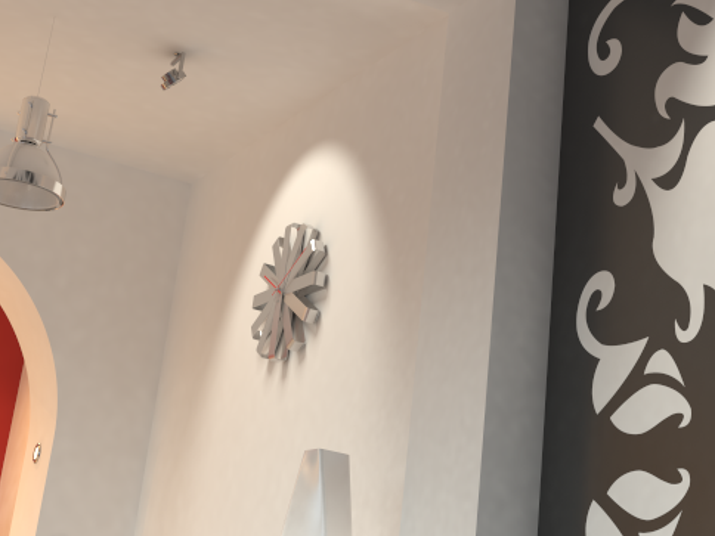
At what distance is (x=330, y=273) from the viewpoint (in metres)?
5.32

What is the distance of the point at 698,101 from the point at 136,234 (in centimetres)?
392

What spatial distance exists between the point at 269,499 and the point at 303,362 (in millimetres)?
561

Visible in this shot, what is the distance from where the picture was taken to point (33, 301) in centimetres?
656

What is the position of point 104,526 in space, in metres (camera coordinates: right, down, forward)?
(-1.26, 1.28, 6.53)

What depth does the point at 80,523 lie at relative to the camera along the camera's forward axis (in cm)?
647

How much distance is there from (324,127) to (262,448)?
1.40m

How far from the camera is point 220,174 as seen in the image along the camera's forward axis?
265 inches

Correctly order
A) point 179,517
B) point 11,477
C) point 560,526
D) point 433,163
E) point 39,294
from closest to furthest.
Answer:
1. point 560,526
2. point 433,163
3. point 179,517
4. point 39,294
5. point 11,477

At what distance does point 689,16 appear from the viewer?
3.70 meters

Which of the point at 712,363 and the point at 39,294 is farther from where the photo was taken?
the point at 39,294

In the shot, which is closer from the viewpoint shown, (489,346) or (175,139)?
(489,346)

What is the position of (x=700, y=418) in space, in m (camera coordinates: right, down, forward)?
(0.82, 0.36, 3.32)

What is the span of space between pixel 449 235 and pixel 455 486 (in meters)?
0.80

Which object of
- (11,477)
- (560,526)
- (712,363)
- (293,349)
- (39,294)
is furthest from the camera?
(11,477)

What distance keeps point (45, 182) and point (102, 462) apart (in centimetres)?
210

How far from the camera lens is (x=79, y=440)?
6543mm

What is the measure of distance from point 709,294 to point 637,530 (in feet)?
2.03

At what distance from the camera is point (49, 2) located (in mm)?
5170

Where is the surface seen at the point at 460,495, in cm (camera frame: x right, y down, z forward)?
(28, 63, 379)

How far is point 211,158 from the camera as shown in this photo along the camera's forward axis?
6712 mm

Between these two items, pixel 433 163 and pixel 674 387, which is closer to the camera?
pixel 674 387

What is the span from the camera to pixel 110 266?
6800mm
